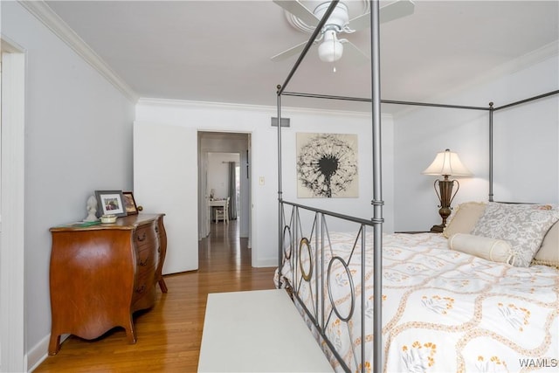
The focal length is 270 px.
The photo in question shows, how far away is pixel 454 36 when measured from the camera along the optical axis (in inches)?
81.1

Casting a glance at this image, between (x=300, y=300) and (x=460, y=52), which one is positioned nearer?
(x=300, y=300)

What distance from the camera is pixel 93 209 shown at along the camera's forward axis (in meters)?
2.26

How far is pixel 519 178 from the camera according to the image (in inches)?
95.3

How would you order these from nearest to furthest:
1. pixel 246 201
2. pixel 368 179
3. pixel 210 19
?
pixel 210 19 → pixel 368 179 → pixel 246 201

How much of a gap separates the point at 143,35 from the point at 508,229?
2924mm

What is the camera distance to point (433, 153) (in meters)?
3.46

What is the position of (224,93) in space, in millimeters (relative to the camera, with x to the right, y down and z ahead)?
(-681, -1154, 3363)

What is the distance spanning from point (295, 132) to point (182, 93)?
1.64 m

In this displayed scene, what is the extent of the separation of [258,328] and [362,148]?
11.4 feet

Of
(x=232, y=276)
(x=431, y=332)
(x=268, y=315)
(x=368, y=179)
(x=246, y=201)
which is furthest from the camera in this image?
(x=246, y=201)

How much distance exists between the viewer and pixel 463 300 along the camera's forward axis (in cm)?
101

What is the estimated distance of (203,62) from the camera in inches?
99.1

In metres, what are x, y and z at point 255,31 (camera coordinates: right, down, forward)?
(-0.18, -1.15, 2.00)

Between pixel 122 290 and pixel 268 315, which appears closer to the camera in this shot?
pixel 268 315

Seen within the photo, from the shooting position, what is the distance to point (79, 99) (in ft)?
7.39

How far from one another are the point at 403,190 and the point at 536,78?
207 centimetres

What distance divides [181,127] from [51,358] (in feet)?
8.47

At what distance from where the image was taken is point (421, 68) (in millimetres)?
2639

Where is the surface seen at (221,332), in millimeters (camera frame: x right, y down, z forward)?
(-294, 737, 1363)

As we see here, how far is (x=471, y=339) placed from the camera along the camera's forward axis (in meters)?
0.86

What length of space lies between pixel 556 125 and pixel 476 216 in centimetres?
98

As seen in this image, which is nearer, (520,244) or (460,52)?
(520,244)
